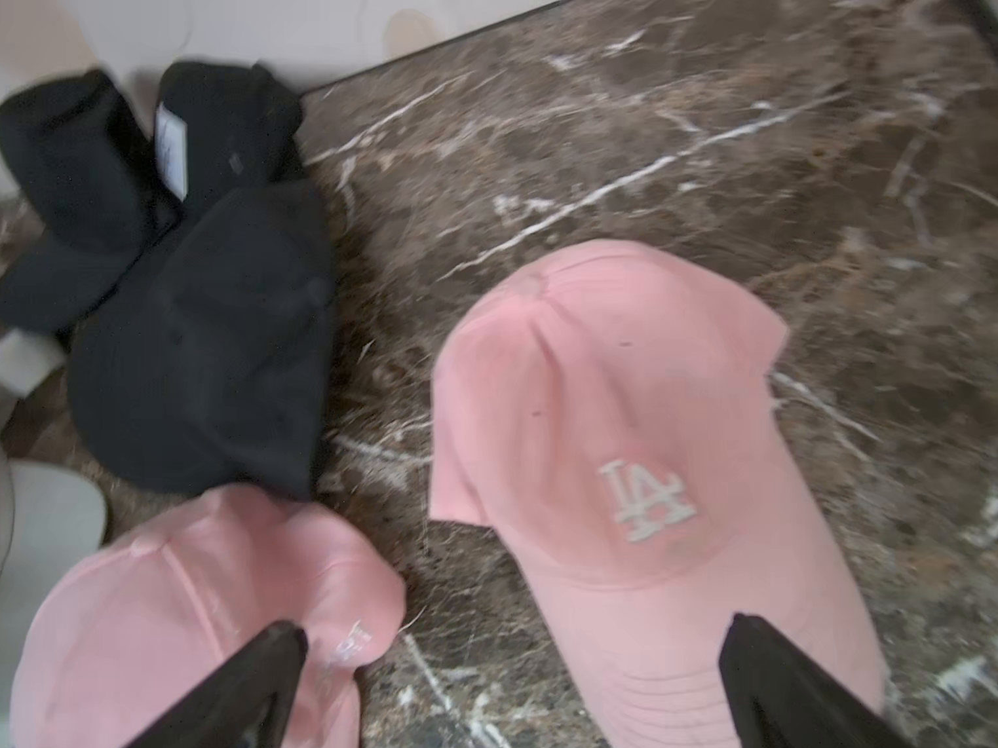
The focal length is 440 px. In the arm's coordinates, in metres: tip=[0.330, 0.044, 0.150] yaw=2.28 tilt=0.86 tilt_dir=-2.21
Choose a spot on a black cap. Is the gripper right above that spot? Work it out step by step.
Black cap: at (201, 355)
Where the gripper would land: (579, 609)
Offset right in the image ~ -0.189 m
Offset up in the image ~ 0.112 m
Image right, in the arm's axes = (cos(yaw), sin(yaw)) = (cos(2.28), sin(2.28)) = (-0.651, 0.759)
Image up, in the arm's axes = (-sin(yaw), cos(yaw)) = (-0.759, -0.651)
Move = offset right * image right + offset up * image up = -0.189 * (-0.651, 0.759) + 0.112 * (-0.759, -0.651) = (0.038, -0.216) m
Target = tip + move = (0.330, 0.044) + (0.038, -0.216) = (0.368, -0.172) m
Distance to move = sqrt(0.038**2 + (-0.216)**2) = 0.219 m
Lined up (within 0.02 m)? 0.219 >= 0.02, so no
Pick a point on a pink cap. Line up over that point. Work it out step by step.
Pink cap: at (240, 561)
Where the gripper would land: (579, 609)
Offset right in the image ~ -0.162 m
Offset up in the image ~ 0.017 m
Image right, in the arm's axes = (cos(yaw), sin(yaw)) = (cos(2.28), sin(2.28)) = (-0.651, 0.759)
Image up, in the arm's axes = (-sin(yaw), cos(yaw)) = (-0.759, -0.651)
Move = offset right * image right + offset up * image up = -0.162 * (-0.651, 0.759) + 0.017 * (-0.759, -0.651) = (0.093, -0.134) m
Target = tip + move = (0.330, 0.044) + (0.093, -0.134) = (0.423, -0.090) m
Distance to move = sqrt(0.093**2 + (-0.134)**2) = 0.163 m
Lined up to begin with (within 0.02 m)? 0.163 >= 0.02, so no
